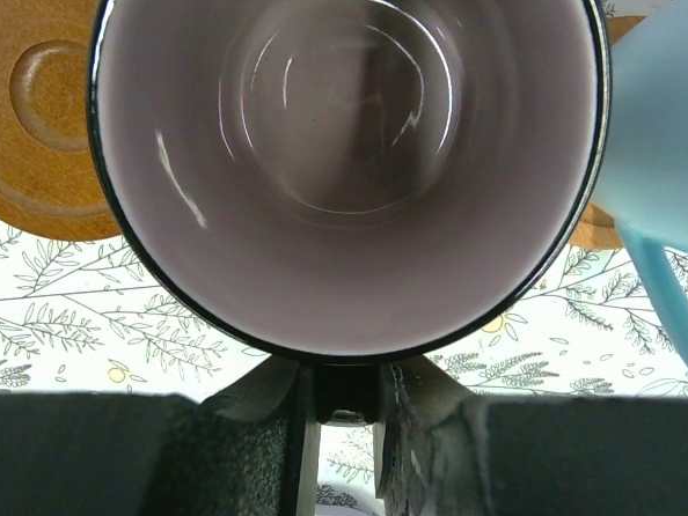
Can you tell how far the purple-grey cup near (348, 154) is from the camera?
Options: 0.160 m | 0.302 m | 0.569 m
0.160 m
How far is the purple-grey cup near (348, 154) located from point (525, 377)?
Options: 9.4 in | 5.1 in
5.1 in
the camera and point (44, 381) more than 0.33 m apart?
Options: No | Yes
No
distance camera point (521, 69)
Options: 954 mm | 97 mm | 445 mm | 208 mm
97 mm
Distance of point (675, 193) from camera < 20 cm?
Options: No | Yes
Yes
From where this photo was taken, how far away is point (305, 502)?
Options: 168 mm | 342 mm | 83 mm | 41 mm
83 mm
